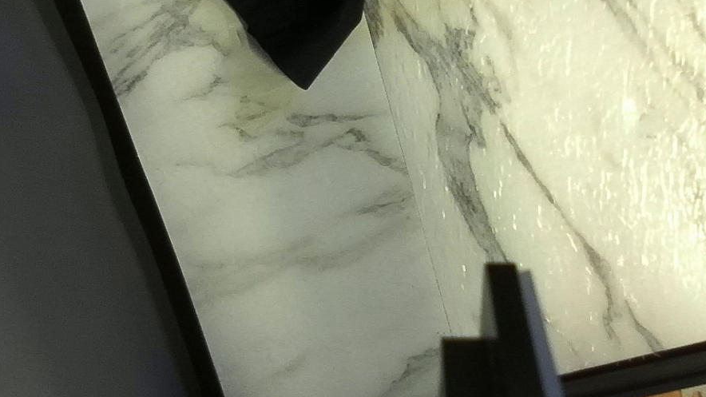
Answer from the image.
[request] Depth reading at the spot at pixel (x=505, y=320)?
[A] 12.6 centimetres [B] 8.5 centimetres
[reply] A
[request] Depth reading at the spot at pixel (x=636, y=331)?
[A] 86.3 centimetres [B] 54.3 centimetres
[reply] B
[request] Depth reading at the spot at pixel (x=43, y=192)?
[A] 9.5 centimetres [B] 16.2 centimetres [C] 47.1 centimetres [D] 27.6 centimetres
[reply] C
